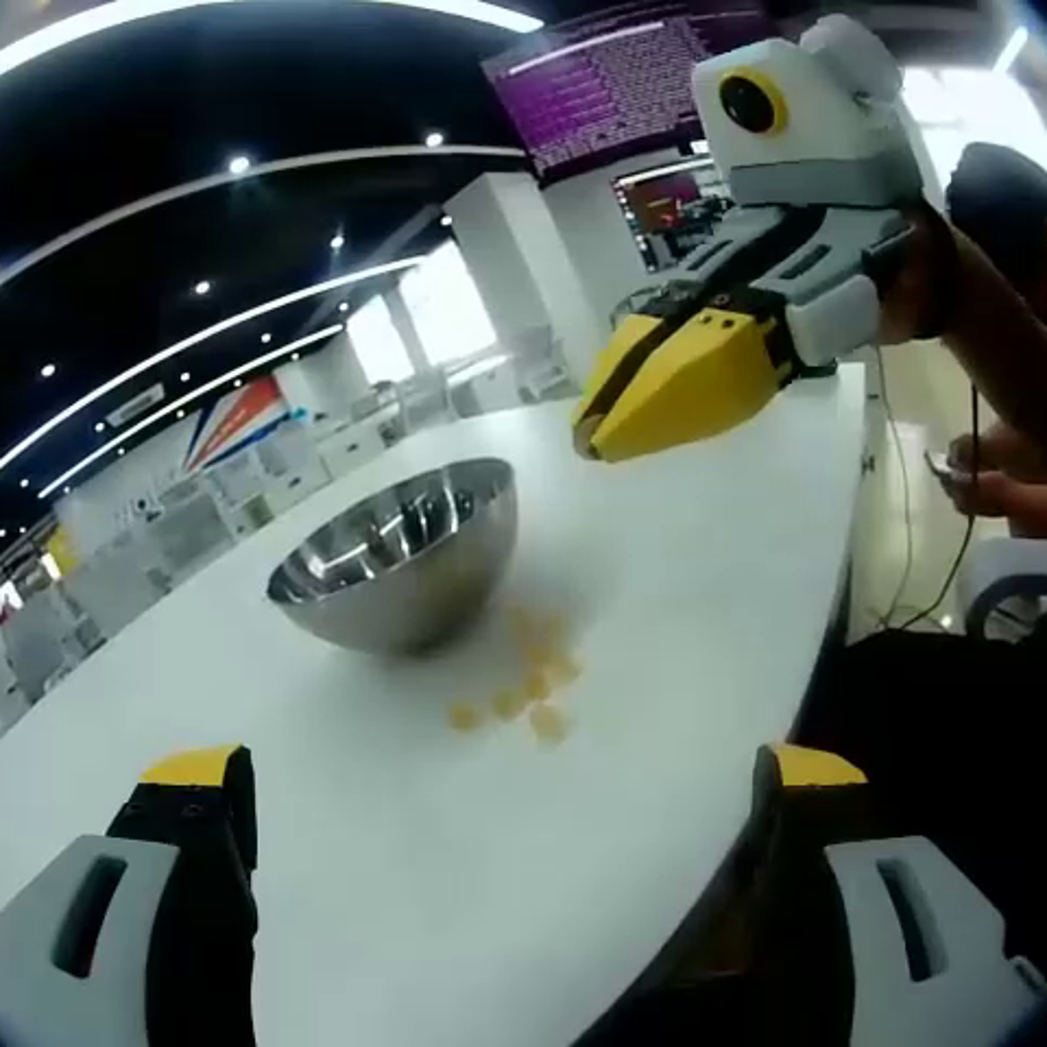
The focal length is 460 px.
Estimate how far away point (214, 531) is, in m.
2.05
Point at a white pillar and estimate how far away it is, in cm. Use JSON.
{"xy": [518, 260], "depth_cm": 381.4}
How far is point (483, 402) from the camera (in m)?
3.05
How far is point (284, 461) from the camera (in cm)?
235.5
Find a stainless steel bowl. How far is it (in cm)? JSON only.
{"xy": [406, 566], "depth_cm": 24.3}
